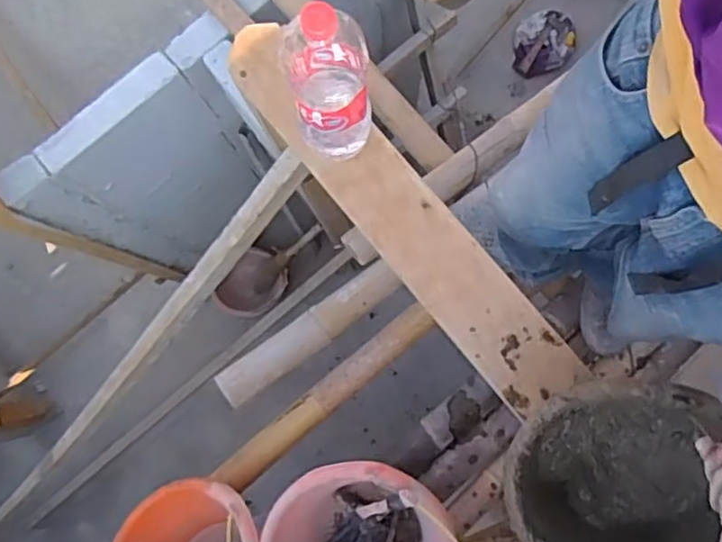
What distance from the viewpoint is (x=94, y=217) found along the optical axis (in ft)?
5.648

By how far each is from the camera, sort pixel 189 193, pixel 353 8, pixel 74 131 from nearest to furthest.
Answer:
pixel 74 131 → pixel 353 8 → pixel 189 193

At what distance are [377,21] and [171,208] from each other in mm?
797

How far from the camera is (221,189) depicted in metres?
2.119

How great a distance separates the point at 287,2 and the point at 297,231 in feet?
3.704

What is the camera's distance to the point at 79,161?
148.9 centimetres

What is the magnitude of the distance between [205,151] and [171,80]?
437 millimetres

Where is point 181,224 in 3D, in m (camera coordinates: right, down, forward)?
(-0.539, -0.143, 2.106)

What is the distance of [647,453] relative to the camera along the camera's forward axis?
2.495 ft

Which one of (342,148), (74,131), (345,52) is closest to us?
(345,52)

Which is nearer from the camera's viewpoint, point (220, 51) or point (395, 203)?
point (395, 203)

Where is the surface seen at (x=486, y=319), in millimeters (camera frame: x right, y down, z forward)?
(157, 59, 855)

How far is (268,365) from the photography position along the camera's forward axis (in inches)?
49.19

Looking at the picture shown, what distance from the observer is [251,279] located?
2.812 meters

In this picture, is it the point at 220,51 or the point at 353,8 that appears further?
the point at 353,8

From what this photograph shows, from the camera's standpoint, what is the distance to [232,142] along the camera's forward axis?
6.356 ft

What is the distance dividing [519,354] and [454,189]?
53.4 cm

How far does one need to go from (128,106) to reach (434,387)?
70.29 inches

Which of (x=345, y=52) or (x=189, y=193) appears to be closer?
(x=345, y=52)

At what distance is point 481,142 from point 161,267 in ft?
4.572

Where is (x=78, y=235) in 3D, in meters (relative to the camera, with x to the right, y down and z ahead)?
(-0.701, -0.092, 1.756)

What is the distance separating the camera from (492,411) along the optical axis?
1260 millimetres

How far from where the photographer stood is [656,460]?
761 millimetres
